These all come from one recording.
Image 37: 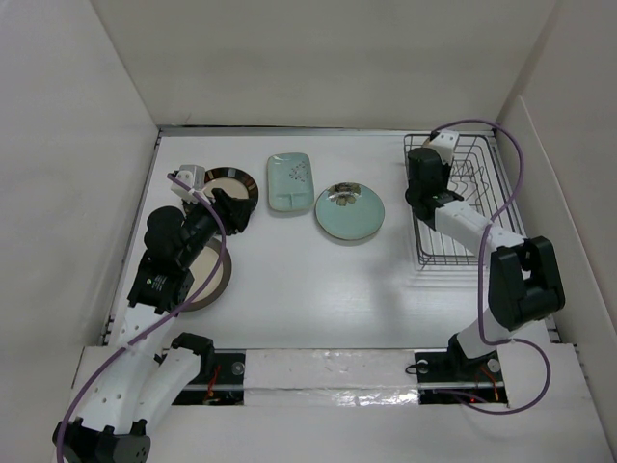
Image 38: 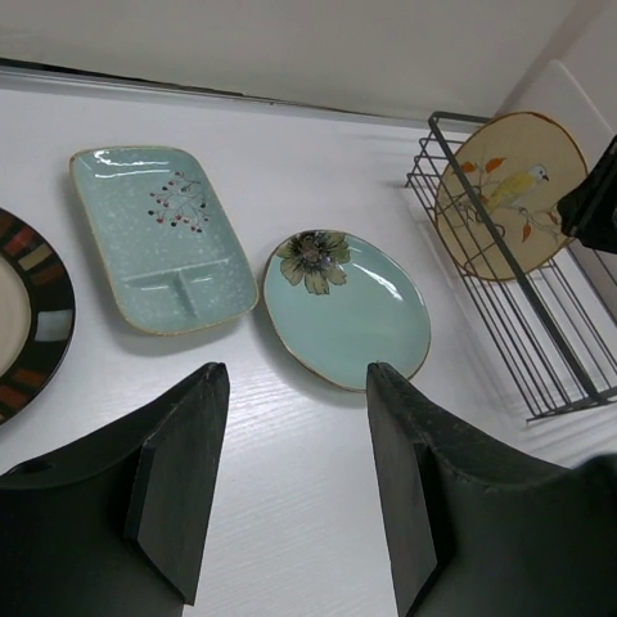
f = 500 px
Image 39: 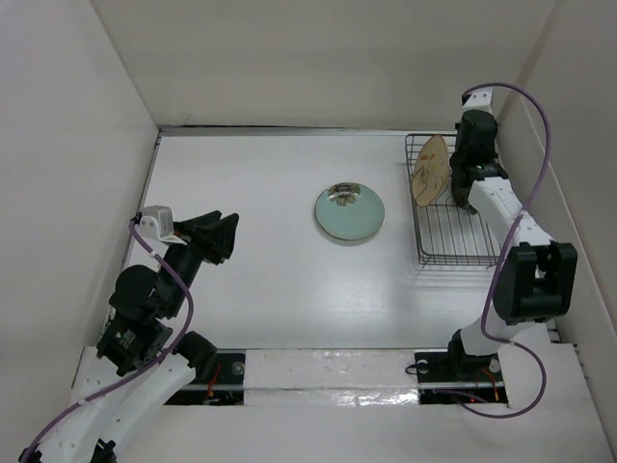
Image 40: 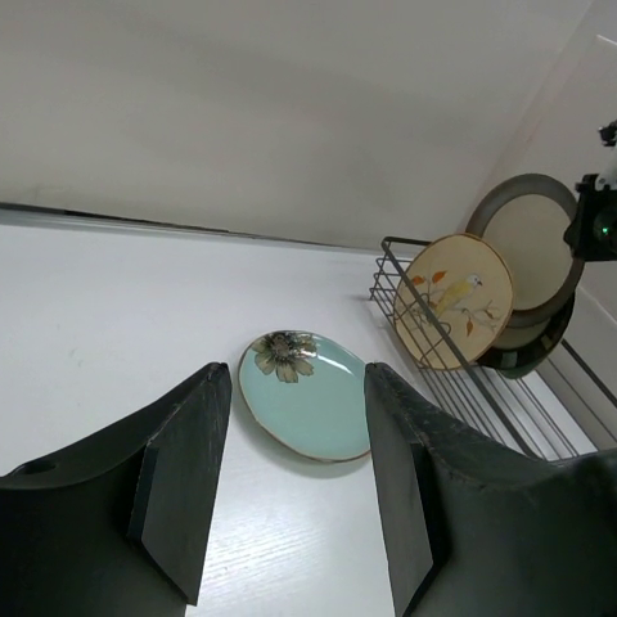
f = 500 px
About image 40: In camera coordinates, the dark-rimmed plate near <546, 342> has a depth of 28.0 inches.
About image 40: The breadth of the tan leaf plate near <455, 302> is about 7.2 inches.
